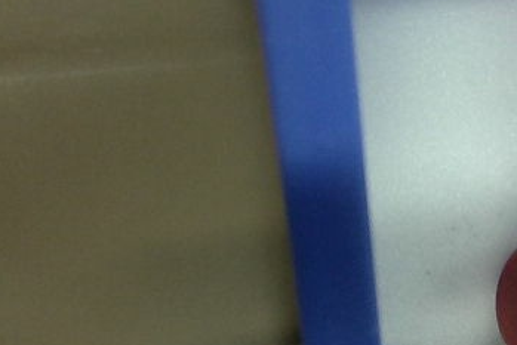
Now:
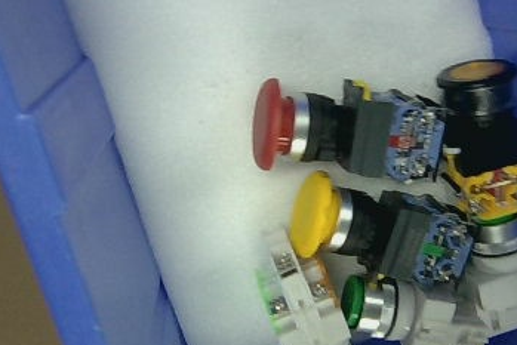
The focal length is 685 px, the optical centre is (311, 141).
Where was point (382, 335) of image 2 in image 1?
out of view
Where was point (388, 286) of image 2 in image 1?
out of view
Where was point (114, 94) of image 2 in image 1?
hidden
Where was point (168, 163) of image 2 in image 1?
hidden
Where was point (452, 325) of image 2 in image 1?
out of view
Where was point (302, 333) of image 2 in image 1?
out of view
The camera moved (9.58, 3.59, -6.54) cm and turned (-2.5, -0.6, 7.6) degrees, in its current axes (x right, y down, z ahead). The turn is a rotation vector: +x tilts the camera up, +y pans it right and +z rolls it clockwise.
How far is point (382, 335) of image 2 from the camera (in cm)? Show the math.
In image 1: out of view, so can't triangulate
Estimated depth ≈ 30.5 cm
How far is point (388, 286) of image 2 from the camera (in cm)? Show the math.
In image 1: out of view, so can't triangulate
Estimated depth ≈ 30.1 cm
